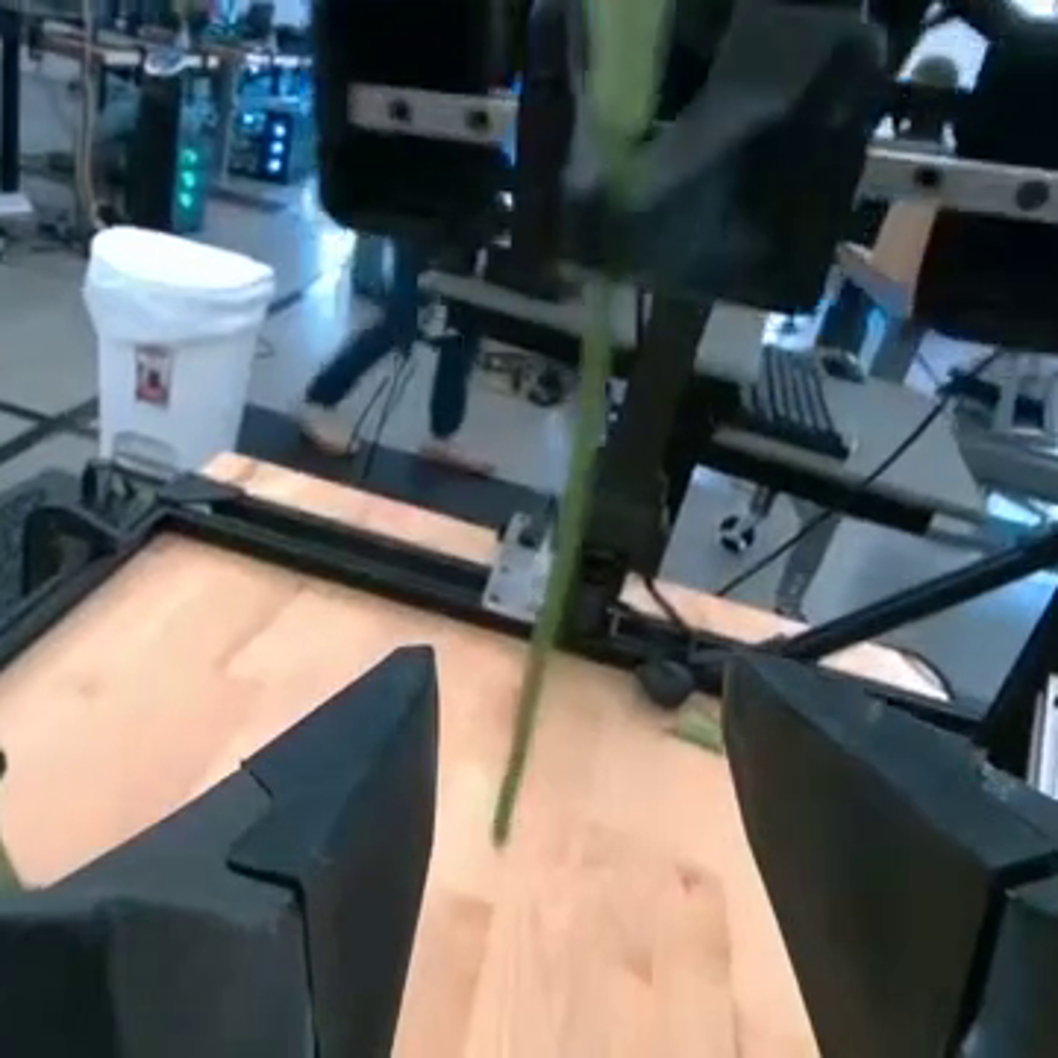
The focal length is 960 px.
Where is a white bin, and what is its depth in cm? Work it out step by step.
Pixel: (177, 295)
Edges: (97, 337), (248, 374)
Apparent size = √((248 − 97)² + (374 − 337)²) = 155 px
Physical size ≈ 40.8 cm
Distance = focal length × physical size ÷ apparent size = 960 × 40.8 ÷ 155 = 252.7 cm
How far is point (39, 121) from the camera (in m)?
4.92
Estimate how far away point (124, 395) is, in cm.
265.6
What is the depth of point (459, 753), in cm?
66.2
